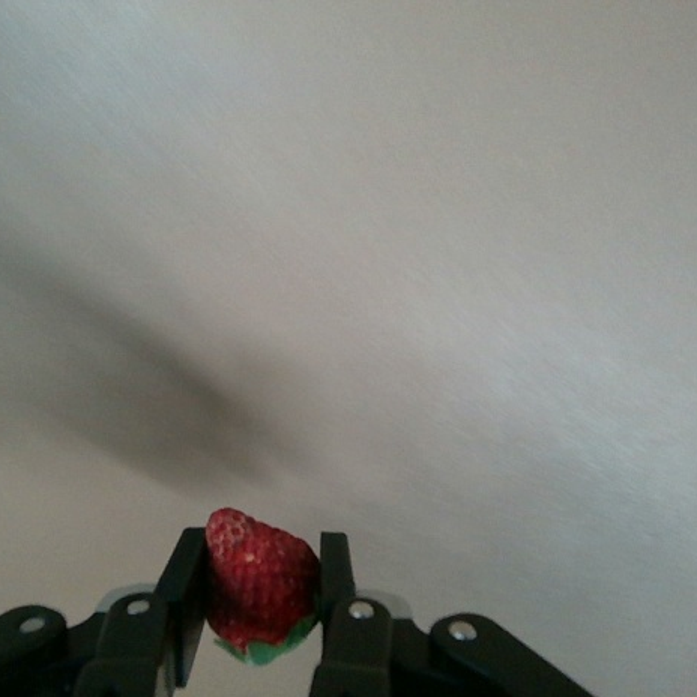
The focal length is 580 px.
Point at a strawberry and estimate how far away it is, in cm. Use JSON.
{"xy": [263, 570], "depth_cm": 13.6}
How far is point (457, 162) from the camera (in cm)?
18.6
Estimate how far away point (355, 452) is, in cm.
20.6
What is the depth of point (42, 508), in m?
0.210
